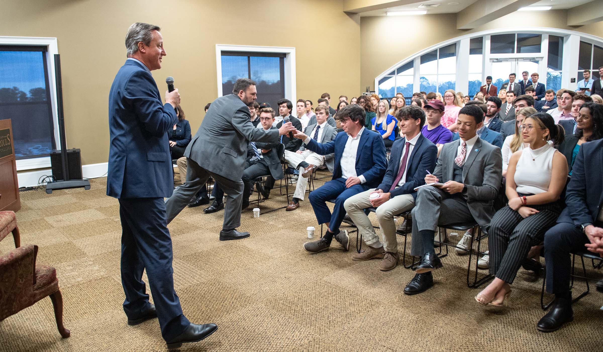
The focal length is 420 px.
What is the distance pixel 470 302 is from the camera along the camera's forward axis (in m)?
2.69

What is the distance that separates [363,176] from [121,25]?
5998 millimetres

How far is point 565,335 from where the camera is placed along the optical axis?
89.7 inches

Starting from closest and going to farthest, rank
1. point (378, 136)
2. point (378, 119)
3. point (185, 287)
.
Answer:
point (185, 287), point (378, 136), point (378, 119)

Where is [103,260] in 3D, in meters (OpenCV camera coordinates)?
(-1.69, 0.72, 3.61)

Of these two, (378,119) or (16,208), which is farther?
(378,119)

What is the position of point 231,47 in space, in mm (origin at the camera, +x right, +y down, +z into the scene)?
(-1416, -2611, 8609)

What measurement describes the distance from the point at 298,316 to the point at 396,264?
42.1 inches

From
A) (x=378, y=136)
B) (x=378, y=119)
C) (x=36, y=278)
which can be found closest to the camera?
(x=36, y=278)

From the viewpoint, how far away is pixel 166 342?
217cm

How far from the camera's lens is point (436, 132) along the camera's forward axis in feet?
13.4

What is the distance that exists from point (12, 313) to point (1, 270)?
0.29 m

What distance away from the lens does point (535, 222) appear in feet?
8.35

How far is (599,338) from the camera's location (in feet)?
7.28

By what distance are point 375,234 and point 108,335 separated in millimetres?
2029

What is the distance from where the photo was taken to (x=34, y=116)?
7.04 meters

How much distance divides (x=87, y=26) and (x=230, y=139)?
16.4 ft

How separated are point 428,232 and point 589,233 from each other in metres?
0.90

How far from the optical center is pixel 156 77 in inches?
307

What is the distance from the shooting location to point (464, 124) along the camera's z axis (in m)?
3.00

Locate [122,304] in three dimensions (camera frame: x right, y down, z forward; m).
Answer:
(-1.10, 0.79, 2.62)

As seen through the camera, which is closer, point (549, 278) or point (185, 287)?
point (549, 278)

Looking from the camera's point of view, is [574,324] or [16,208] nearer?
[574,324]
